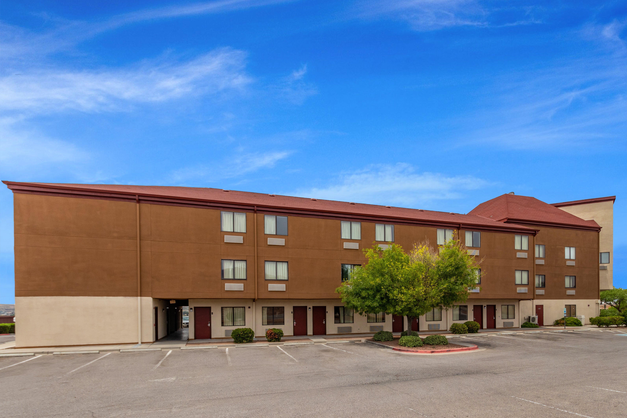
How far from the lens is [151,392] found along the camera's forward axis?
14086mm

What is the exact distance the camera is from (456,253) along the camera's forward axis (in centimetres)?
2686

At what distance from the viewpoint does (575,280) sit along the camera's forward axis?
143 ft

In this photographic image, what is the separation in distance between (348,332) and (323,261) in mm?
6005

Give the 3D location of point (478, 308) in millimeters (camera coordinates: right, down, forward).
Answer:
(14465, 8727, 37719)

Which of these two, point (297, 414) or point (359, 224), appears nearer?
point (297, 414)

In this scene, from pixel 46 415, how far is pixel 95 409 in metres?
1.19

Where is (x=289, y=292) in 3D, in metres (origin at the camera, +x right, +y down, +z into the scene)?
(-1.65, 5.78, 29.66)

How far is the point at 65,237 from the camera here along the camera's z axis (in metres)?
25.3

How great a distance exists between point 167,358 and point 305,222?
13.2m

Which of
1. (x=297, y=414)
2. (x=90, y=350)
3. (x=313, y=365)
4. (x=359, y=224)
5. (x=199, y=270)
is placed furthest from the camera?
(x=359, y=224)

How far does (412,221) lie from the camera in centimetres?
3438

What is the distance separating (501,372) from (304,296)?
15135 mm

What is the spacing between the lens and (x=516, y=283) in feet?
125

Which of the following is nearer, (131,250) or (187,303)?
(131,250)

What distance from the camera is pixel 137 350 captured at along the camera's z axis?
2370 centimetres

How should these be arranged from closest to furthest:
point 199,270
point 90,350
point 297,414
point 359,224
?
point 297,414
point 90,350
point 199,270
point 359,224

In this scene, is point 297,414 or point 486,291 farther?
point 486,291

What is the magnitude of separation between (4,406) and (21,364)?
883 centimetres

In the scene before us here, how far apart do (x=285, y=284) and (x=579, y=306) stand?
3247 centimetres

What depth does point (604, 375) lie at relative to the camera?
16.8 m

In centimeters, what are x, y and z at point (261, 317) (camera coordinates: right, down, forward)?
(-362, 757, 2992)

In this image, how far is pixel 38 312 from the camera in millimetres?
24688
